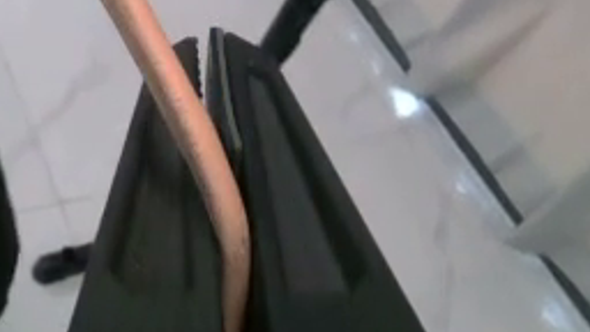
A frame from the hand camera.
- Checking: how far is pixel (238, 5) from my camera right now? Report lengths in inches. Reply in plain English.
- The camera is separated from pixel (238, 5) by 66.1 inches.
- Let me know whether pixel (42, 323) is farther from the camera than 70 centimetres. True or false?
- true
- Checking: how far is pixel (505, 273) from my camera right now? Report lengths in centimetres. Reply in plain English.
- The distance between the lens and pixel (505, 273) is 158.4 centimetres.
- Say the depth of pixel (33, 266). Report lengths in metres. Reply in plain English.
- Seen from the camera, pixel (33, 266) lies at a depth of 1.112 metres.
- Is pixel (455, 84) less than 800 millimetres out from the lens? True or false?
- false
